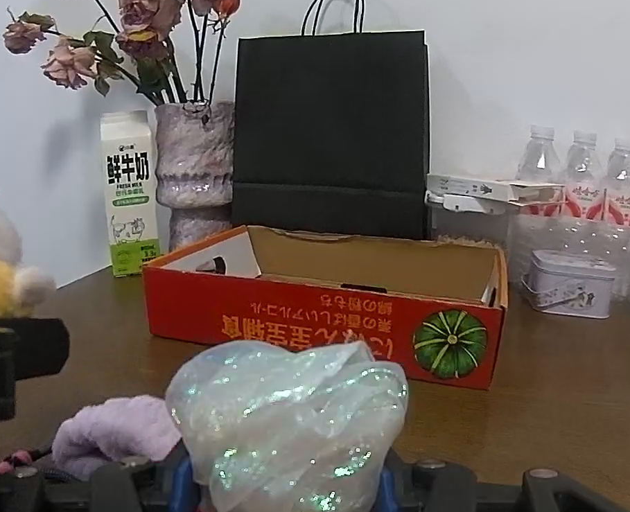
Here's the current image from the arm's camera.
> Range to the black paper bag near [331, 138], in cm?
That's 62.9 cm.
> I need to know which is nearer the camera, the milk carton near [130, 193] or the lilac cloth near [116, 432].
Pretty sure it's the lilac cloth.
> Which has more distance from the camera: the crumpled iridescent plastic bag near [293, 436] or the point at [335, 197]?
The point at [335, 197] is further away.
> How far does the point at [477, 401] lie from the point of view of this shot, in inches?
I'd say 14.5 in.
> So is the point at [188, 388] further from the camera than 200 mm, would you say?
No
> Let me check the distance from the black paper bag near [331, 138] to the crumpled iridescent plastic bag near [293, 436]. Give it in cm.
~55.8 cm
